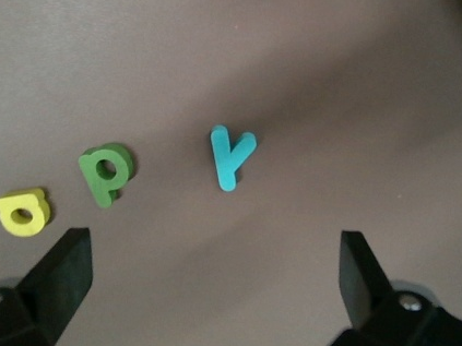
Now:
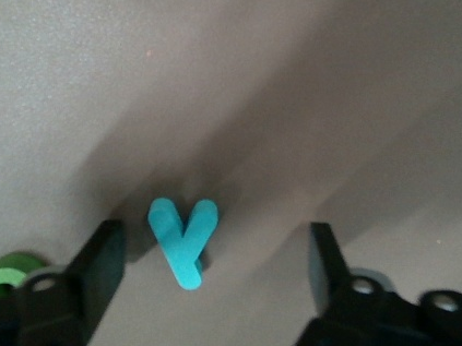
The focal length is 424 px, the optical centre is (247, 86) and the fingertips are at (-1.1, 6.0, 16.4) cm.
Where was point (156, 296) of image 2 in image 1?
[202, 192]
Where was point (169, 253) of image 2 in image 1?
[219, 163]
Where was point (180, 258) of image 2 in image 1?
[225, 167]
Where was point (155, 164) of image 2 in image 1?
[222, 101]
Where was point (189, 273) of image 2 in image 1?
[229, 179]
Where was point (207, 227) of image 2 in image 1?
[247, 150]
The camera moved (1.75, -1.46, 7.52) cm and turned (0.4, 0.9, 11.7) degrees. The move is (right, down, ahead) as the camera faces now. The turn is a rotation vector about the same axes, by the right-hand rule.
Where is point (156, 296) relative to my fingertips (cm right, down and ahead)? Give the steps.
In image 1: (202, 192)
Lens distortion: small
Corrected for the turn = (202, 192) rotated by (-0.4, -0.9, -11.7) degrees = (218, 203)
Parallax in y = 203 - 296 = -93 px
Pixels from centre = 203 - 86 = 117 px
Depth = (focal length · move down - pixels from centre · move ahead) / parallax = (424 · (-1.46) - 117 · 7.52) / (-93) = (-619.04 - 879.84) / (-93) = -1498.88 / (-93) = 16.1 cm
Right of the camera = (x - centre x) · depth / focal length = (156 - 247) · 16.1 / 424 = -3.5 cm
Down from the camera = (y - centre y) · depth / focal length = (296 - 86) · 16.1 / 424 = 8.0 cm
Offset = (right, down, depth) - fingertips = (-3.5, 8.0, 16.1) - (-1.1, 6.0, 16.4) = (-2.4, 2.0, -0.3) cm
Would the fingertips close on that exact spot? no
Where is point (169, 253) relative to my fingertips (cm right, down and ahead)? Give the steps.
In image 1: (219, 163)
Lens distortion: small
Corrected for the turn = (219, 163) rotated by (-0.4, -0.9, -11.7) degrees = (229, 171)
Parallax in y = 171 - 253 = -82 px
Pixels from centre = 171 - 86 = 85 px
Depth = (focal length · move down - pixels from centre · move ahead) / parallax = (424 · (-1.46) - 85 · 7.52) / (-82) = (-619.04 - 639.2) / (-82) = -1258.24 / (-82) = 15.3 cm
Right of the camera = (x - centre x) · depth / focal length = (169 - 247) · 15.3 / 424 = -2.8 cm
Down from the camera = (y - centre y) · depth / focal length = (253 - 86) · 15.3 / 424 = 6.0 cm
Offset = (right, down, depth) - fingertips = (-2.8, 6.0, 15.3) - (-1.1, 6.0, 16.4) = (-1.7, 0.0, -1.1) cm
Would the fingertips close on that exact spot? yes
